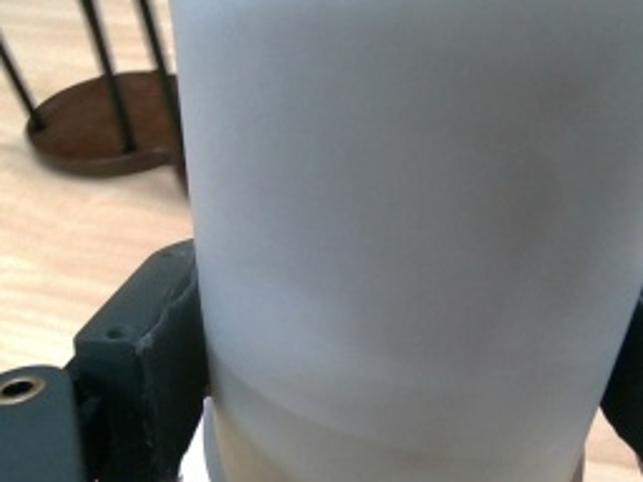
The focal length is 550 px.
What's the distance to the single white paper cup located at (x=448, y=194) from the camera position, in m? 0.049 m or so.
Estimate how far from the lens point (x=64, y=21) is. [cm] 48.3 cm, roughly.
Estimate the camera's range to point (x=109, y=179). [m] Close to 0.308 m.
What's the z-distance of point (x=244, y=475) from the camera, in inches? Point (x=244, y=475) sits about 3.2 in away.
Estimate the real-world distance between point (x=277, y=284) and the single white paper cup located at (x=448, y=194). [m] Approximately 0.022 m.
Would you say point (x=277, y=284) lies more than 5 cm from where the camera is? yep
